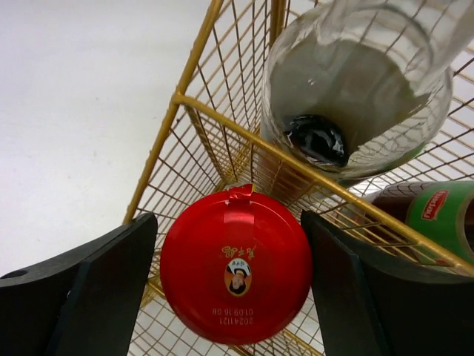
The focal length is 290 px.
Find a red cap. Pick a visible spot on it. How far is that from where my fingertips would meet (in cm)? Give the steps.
Where the fingertips would meet: pixel (228, 218), depth ≈ 14.9 cm
Red cap: pixel (235, 265), depth ≈ 11.9 cm
Forward = object depth - fingertip depth = 11.9 - 14.9 = -3.0 cm
Right of the fingertips ≈ 0.4 cm
Down from the fingertips ≈ 1.5 cm
Total distance = sqrt(forward^2 + right^2 + down^2) = sqrt((-3.0)^2 + 0.4^2 + 1.5^2) = 3.4 cm
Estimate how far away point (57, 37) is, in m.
0.360
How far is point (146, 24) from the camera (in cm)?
35.6
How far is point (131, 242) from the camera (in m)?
0.117
